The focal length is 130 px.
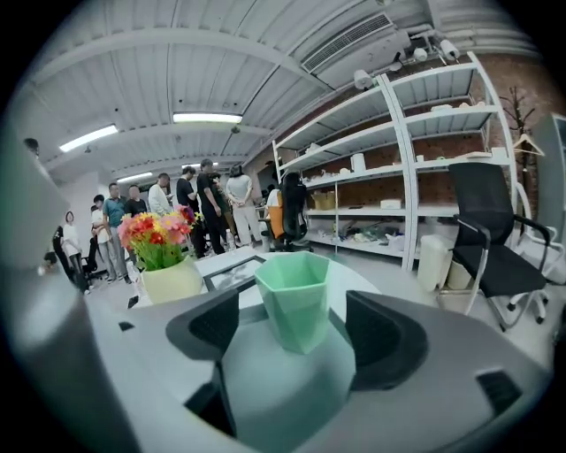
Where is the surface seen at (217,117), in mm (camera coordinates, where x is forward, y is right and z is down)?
(1916, -1271, -1979)

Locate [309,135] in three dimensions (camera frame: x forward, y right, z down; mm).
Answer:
(2096, 431, -1565)

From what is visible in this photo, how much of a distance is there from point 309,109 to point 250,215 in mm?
2567

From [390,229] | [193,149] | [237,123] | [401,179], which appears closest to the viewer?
[401,179]

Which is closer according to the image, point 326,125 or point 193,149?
point 326,125

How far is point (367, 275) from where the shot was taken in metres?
1.261

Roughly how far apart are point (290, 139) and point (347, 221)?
1.796 metres

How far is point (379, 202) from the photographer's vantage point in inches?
69.98

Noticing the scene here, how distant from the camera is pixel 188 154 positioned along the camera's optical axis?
3.767 meters

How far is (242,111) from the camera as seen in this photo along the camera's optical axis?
2.378 metres

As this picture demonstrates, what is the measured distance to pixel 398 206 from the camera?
1140 mm

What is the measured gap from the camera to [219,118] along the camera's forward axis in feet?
6.430

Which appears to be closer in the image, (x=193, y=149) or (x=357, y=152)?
(x=357, y=152)

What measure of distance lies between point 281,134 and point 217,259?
3.587 metres

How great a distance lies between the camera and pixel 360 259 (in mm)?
1613

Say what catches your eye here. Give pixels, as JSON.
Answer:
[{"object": "office chair", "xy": [492, 239]}, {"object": "cup", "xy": [294, 300]}]

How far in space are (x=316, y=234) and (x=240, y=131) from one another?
2818mm

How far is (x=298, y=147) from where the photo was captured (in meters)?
2.622
